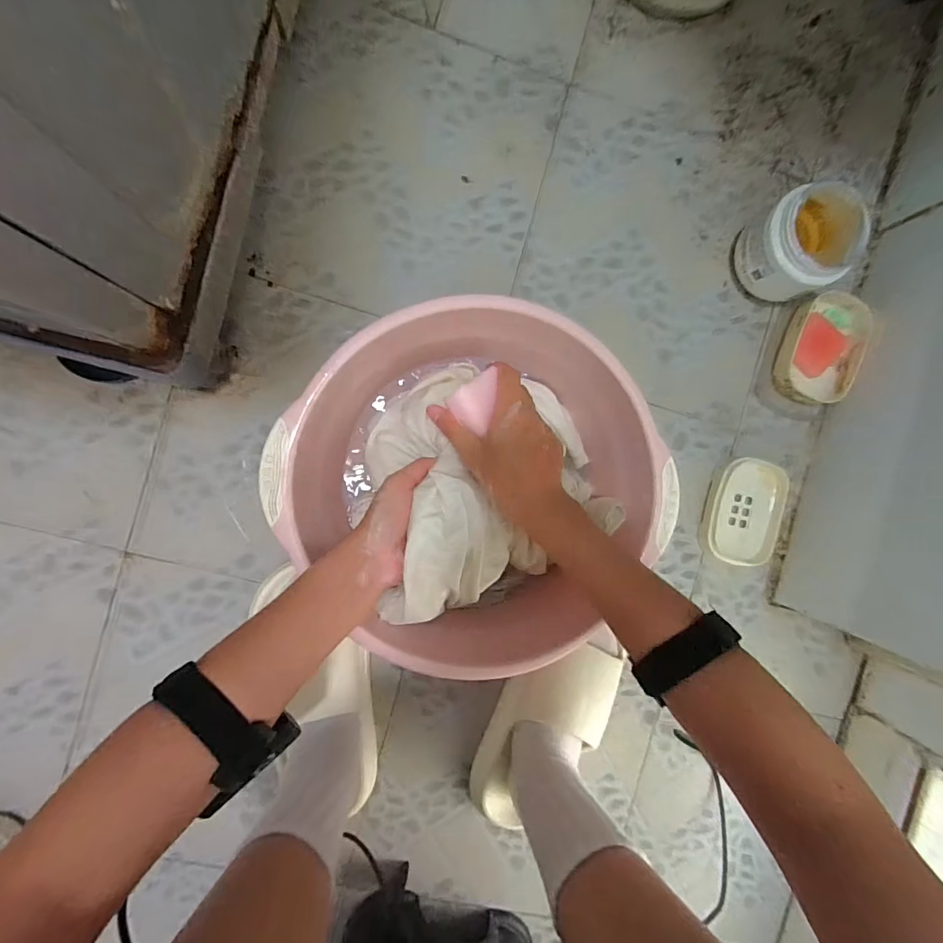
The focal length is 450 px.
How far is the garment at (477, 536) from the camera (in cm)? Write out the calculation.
Edges: (379, 617), (624, 510)
Actual span ≈ 23.8 cm
Span in pixels = √((624 - 379)² + (617 - 510)²) = 267 px
Distance from the camera = focal length × actual span / span in pixels = 450 × 23.8 / 267 = 40.1 cm
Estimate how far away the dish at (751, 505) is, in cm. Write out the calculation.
Edges: (757, 458), (732, 565)
Actual span ≈ 12.7 cm
Span in pixels = √((757 - 732)² + (565 - 458)²) = 110 px
Distance from the camera = focal length × actual span / span in pixels = 450 × 12.7 / 110 = 52.0 cm
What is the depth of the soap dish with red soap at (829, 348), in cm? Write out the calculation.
Edges: (843, 292), (803, 403)
Actual span ≈ 13.6 cm
Span in pixels = √((843 - 803)² + (403 - 292)²) = 118 px
Distance from the camera = focal length × actual span / span in pixels = 450 × 13.6 / 118 = 51.9 cm
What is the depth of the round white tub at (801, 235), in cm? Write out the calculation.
Edges: (744, 291), (862, 196)
Actual span ≈ 16.0 cm
Span in pixels = √((862 - 744)² + (291 - 196)²) = 151 px
Distance from the camera = focal length × actual span / span in pixels = 450 × 16.0 / 151 = 47.7 cm
